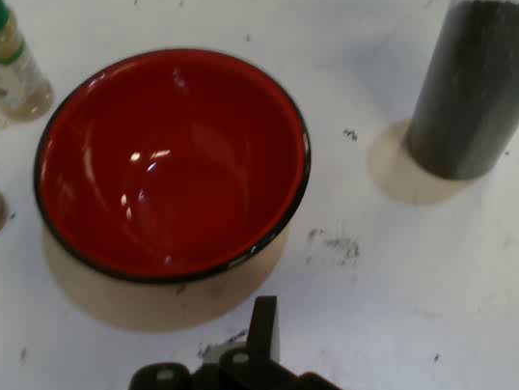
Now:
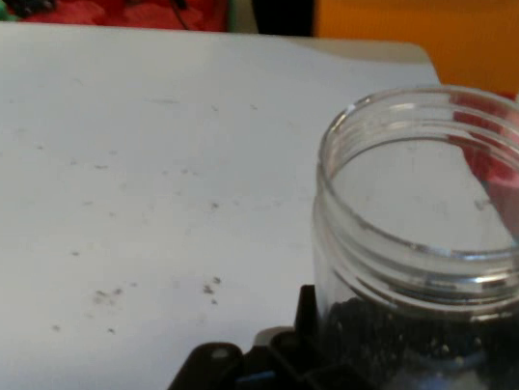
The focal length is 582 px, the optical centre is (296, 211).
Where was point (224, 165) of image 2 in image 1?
out of view
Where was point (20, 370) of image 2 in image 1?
[115, 33]
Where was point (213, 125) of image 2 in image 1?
out of view
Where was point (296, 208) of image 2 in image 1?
out of view
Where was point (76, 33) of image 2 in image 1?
out of view
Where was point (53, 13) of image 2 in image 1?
out of view
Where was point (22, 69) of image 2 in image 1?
out of view
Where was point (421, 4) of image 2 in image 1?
out of view
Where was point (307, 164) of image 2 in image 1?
out of view
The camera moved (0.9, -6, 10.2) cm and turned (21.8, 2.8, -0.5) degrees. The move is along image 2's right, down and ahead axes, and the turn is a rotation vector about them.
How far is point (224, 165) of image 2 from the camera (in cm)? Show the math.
Match in image 1: out of view, so can't triangulate
Depth by eye ~ 53.5 cm
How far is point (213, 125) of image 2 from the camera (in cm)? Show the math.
Match in image 1: out of view, so can't triangulate
Depth by eye ~ 58.1 cm
